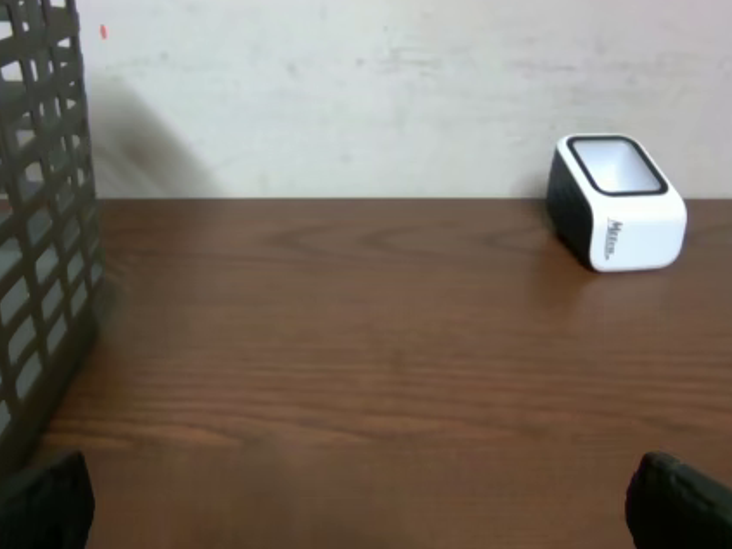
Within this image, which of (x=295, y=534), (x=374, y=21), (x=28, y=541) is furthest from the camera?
(x=374, y=21)

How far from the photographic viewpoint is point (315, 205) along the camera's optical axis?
1.985 ft

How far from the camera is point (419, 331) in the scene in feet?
1.367

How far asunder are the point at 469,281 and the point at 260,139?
0.269m

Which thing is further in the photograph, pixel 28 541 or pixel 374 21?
pixel 374 21

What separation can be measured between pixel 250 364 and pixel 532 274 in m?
0.257

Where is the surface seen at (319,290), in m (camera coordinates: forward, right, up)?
(0.461, -0.039, -0.013)

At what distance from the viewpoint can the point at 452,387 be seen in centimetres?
36.5

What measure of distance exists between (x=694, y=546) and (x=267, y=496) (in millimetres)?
245

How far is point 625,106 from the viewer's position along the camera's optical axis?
59.4cm

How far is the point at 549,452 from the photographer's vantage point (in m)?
0.320

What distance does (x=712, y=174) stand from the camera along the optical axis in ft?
2.100

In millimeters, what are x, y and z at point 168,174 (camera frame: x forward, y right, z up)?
(600, -211, 107)

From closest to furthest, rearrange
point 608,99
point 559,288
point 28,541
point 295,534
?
point 28,541
point 295,534
point 559,288
point 608,99

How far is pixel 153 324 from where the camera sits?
41.5cm

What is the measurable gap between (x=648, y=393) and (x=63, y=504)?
363 mm

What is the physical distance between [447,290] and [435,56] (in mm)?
244

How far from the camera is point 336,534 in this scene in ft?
0.892

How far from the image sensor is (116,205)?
1.964ft

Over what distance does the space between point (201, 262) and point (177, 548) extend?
0.911 feet

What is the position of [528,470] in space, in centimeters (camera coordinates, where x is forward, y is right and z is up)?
(30.8, 8.9, -10.8)

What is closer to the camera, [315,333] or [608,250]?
[315,333]

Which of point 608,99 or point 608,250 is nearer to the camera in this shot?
point 608,250
